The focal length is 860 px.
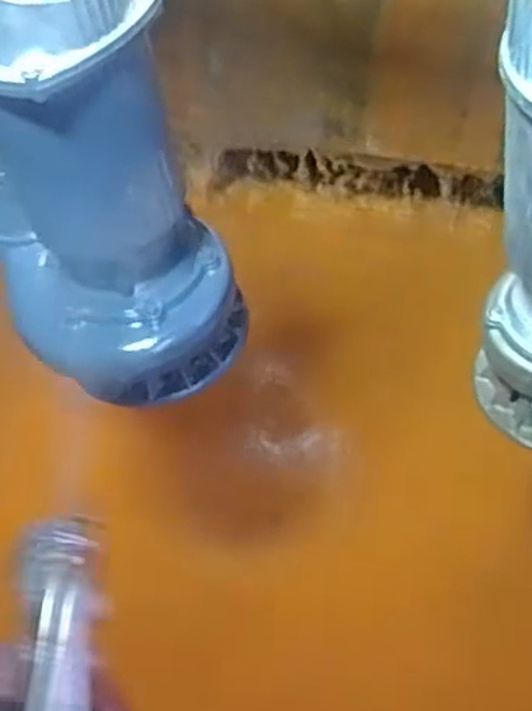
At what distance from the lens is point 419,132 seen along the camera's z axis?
1.394 meters

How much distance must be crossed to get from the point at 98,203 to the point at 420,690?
0.870 meters

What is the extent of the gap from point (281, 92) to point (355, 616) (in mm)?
820

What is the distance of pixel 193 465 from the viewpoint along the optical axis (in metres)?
1.391

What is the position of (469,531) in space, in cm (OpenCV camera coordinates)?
(30.0, 25.5, 130.3)

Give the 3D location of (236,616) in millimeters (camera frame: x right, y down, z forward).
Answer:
(-39, 352, 1240)

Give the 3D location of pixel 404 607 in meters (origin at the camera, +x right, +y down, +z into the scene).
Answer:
(0.194, 0.345, 1.247)

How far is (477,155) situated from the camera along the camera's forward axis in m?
1.404

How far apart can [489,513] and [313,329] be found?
40.8 centimetres

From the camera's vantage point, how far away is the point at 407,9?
1.256m

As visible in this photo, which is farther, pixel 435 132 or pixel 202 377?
pixel 435 132

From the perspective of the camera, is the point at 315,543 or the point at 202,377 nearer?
the point at 202,377

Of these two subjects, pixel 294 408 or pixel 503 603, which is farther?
pixel 294 408

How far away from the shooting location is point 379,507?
1339 millimetres

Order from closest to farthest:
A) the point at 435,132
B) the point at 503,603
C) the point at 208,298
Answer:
the point at 208,298 → the point at 503,603 → the point at 435,132

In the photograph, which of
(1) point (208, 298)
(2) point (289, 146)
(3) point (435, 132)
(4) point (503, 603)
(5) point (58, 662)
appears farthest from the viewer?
(2) point (289, 146)

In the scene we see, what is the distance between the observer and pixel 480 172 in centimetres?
147.1

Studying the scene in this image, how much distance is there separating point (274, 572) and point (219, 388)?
0.328m

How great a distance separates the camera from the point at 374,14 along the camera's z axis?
1.279 metres

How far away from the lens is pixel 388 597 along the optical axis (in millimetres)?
1255

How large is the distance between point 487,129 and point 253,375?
1.837ft

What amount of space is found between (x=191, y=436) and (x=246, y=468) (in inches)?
4.29

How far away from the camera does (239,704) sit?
3.868 ft
